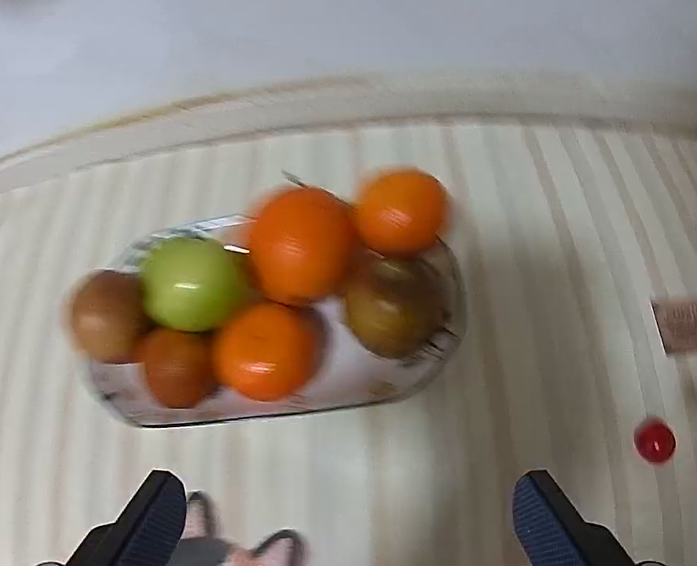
From the viewpoint of this photo, the surface at (478, 275) is 13.9 inches away.
From where the picture was taken, the fruit plate @ (421, 374) is about 11.5 inches away.
A straight line from the green apple @ (190, 281) to the fruit plate @ (421, 374) would be 5.9 inches long.
Between the surface at (323, 436) and the striped counter mat @ (501, 250), the distance is 7.7 inches.
